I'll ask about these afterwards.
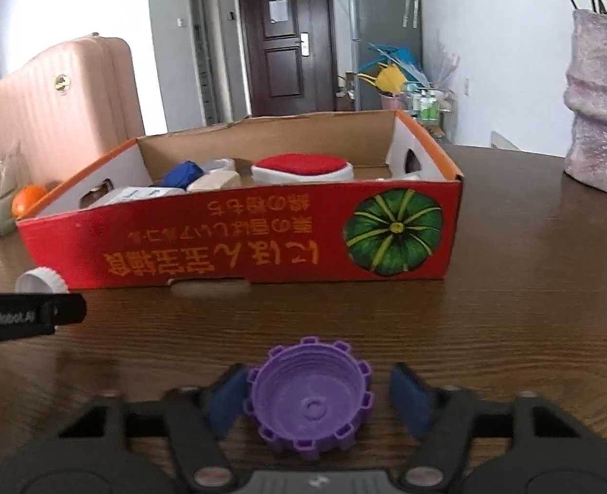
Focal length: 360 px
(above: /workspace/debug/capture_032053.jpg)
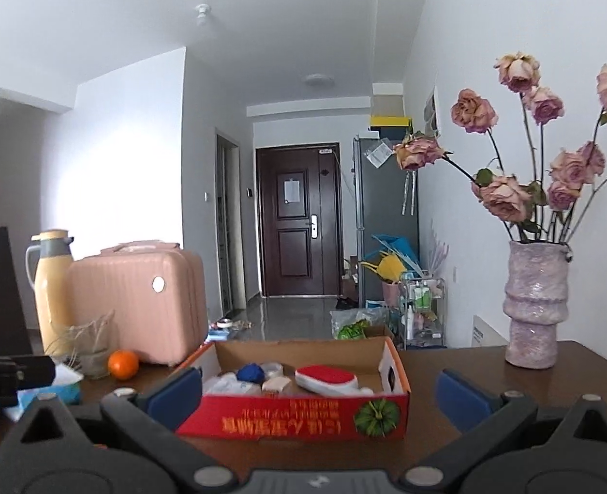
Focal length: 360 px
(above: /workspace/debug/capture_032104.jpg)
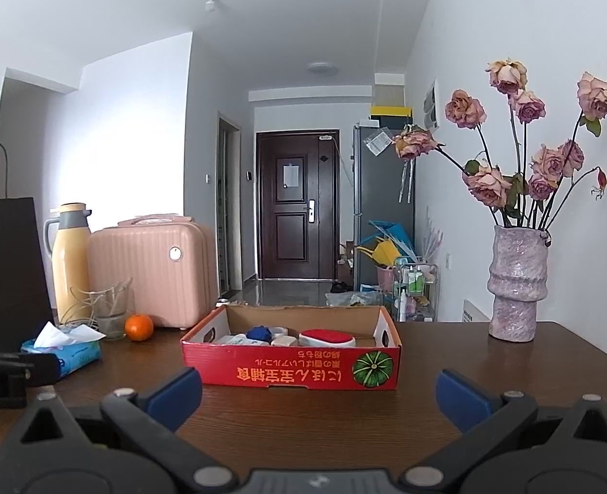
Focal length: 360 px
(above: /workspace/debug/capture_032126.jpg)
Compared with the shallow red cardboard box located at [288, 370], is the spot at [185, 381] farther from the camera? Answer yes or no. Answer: no
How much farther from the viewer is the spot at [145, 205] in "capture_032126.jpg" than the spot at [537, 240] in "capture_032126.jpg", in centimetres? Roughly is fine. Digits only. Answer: 245
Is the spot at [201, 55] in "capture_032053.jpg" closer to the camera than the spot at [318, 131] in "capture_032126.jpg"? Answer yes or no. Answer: yes
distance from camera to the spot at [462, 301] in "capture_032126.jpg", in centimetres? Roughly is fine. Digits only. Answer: 173
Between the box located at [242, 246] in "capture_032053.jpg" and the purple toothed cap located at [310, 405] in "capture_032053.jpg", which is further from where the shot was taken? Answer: box
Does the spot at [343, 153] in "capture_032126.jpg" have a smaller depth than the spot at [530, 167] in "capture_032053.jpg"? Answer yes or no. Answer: no
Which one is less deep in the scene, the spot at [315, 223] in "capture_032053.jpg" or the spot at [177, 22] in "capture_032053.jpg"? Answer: spot at [315, 223] in "capture_032053.jpg"
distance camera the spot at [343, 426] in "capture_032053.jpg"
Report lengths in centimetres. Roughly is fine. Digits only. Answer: 11
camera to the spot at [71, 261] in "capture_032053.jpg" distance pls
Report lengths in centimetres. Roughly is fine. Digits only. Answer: 24
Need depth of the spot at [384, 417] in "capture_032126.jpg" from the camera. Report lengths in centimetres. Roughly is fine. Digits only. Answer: 43
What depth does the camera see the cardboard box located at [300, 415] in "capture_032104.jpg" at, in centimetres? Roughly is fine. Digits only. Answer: 41
